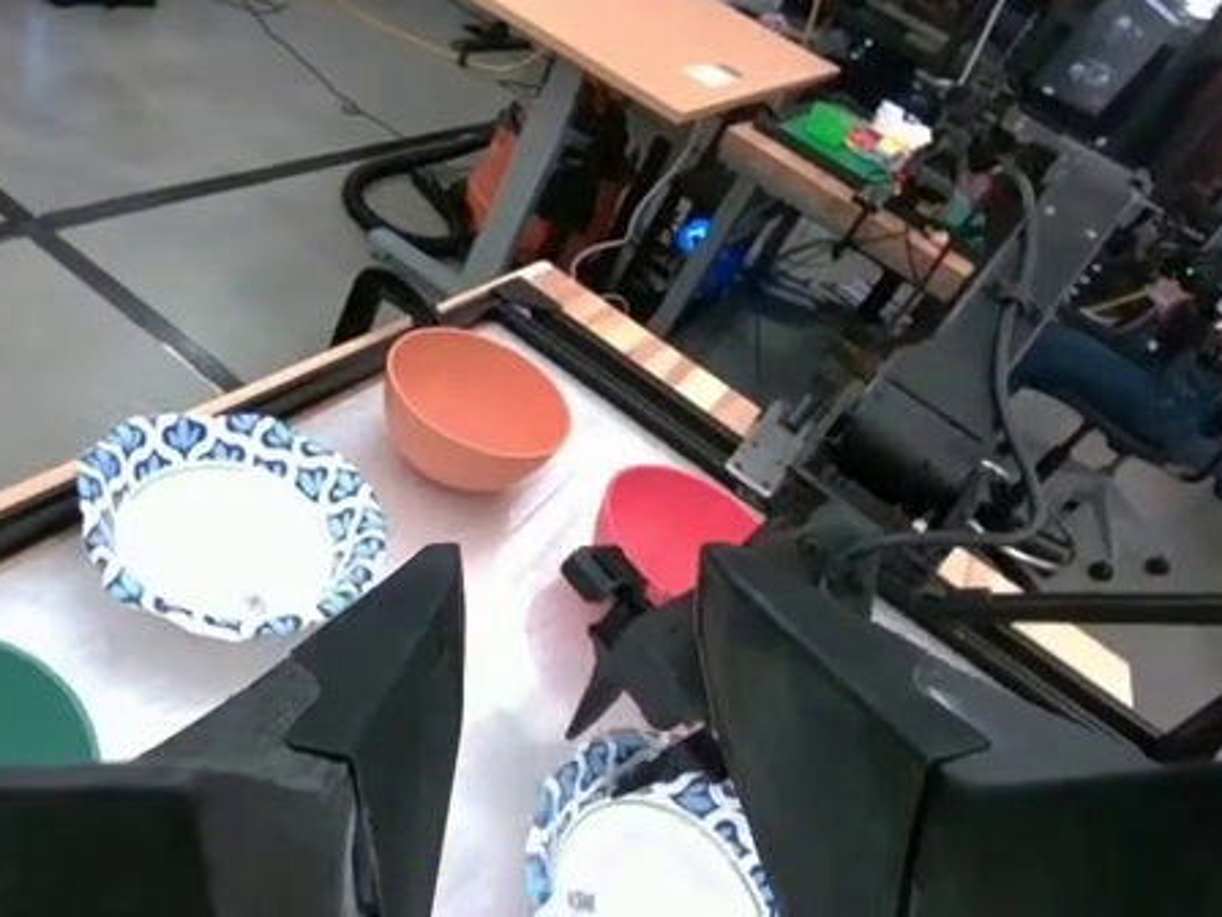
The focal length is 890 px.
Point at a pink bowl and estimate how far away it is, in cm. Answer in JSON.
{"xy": [669, 511], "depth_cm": 71.3}
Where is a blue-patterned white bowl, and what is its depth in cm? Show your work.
Location: (233, 530)
Endpoints: (83, 526), (385, 526)
Apparent size = 385 − 83 = 302 px
Physical size ≈ 18.4 cm
Depth = focal length × physical size ÷ apparent size = 890 × 18.4 ÷ 302 = 54.2 cm
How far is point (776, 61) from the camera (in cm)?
291.6
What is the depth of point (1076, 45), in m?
2.785
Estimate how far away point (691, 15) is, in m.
2.979
